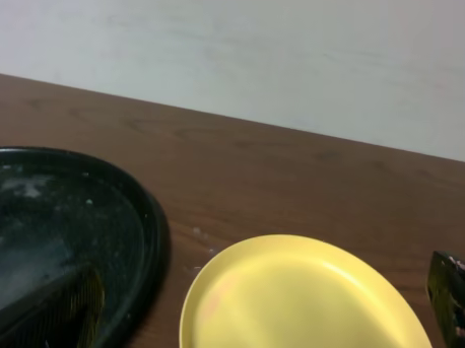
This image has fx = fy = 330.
1. In the image from the wrist camera, what shift lines the gripper up on the plate @ column 285, row 292?
right 1.0 in, down 5.9 in
2. distance camera the plate @ column 285, row 292
11.2 in
